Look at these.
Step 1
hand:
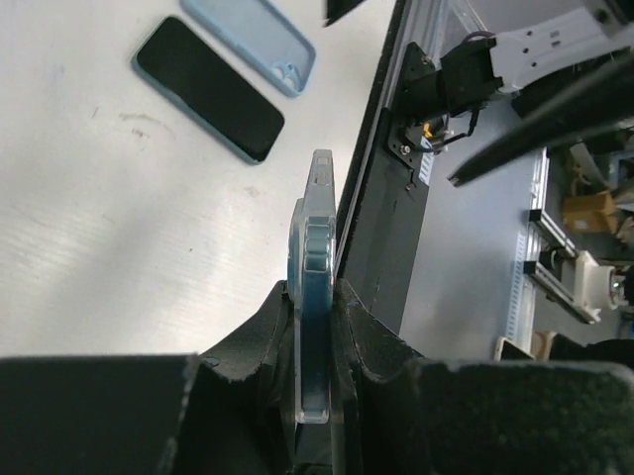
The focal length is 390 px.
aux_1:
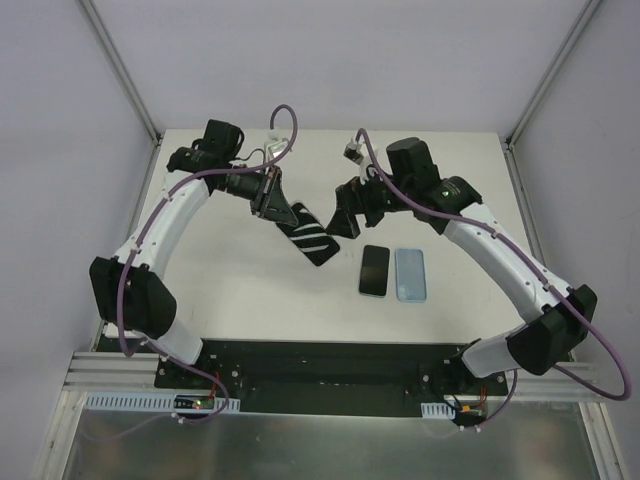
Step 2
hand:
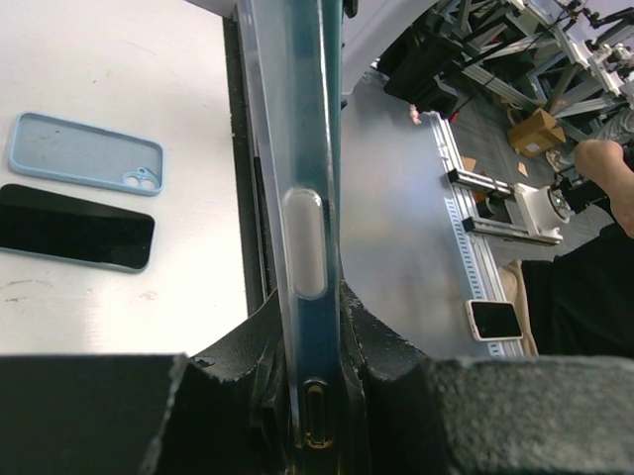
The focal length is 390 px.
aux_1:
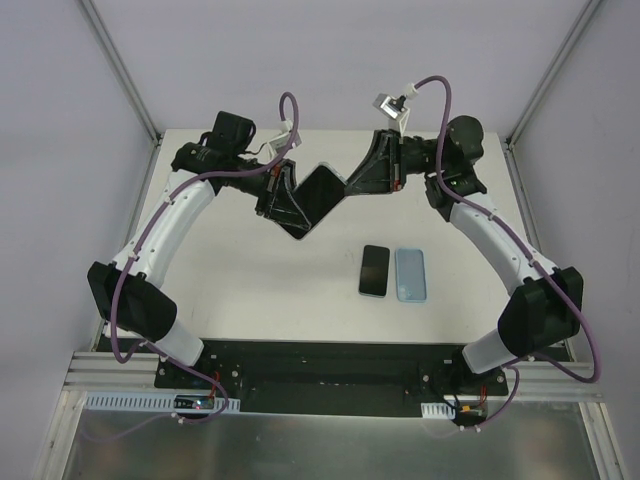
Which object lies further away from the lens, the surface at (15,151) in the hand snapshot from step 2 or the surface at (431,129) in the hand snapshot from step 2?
Looks like the surface at (431,129) in the hand snapshot from step 2.
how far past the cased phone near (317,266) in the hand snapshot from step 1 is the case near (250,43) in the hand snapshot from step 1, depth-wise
Around 11 in, I think.
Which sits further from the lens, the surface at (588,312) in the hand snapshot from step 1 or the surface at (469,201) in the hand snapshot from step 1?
The surface at (588,312) in the hand snapshot from step 1, I'd say.
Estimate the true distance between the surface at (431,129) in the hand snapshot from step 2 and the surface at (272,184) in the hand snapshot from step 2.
My estimate is 38 in.
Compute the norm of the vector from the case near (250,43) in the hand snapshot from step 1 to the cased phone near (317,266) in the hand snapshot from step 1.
Estimated: 15 in.
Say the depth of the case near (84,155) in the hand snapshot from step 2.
About 17 in.
